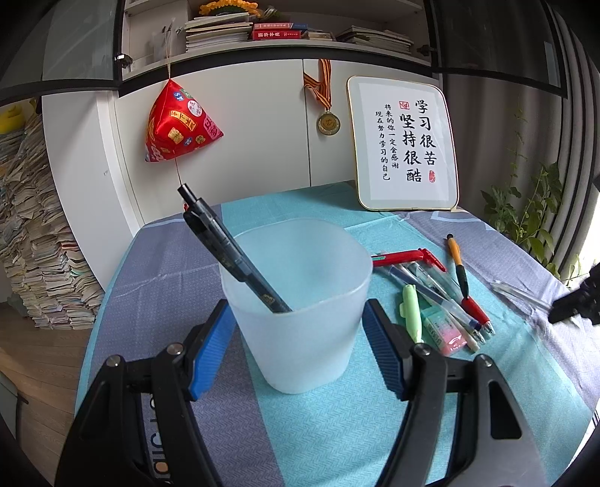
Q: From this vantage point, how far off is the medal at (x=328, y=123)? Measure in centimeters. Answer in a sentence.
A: In camera coordinates, the medal at (x=328, y=123) has a depth of 57.2 cm.
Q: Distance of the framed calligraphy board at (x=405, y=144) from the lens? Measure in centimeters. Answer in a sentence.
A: Seen from the camera, the framed calligraphy board at (x=405, y=144) lies at a depth of 32.5 cm.
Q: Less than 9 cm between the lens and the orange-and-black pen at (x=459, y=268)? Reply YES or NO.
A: NO
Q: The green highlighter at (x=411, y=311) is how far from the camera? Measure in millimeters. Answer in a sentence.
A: Seen from the camera, the green highlighter at (x=411, y=311) lies at a depth of 172 mm.
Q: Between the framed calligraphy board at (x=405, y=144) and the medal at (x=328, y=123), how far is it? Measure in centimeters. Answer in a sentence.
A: The Euclidean distance from the medal at (x=328, y=123) to the framed calligraphy board at (x=405, y=144) measures 31.6 cm.
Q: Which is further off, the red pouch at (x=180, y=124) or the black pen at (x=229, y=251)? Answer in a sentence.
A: Of the red pouch at (x=180, y=124) and the black pen at (x=229, y=251), the more remote from the camera is the red pouch.
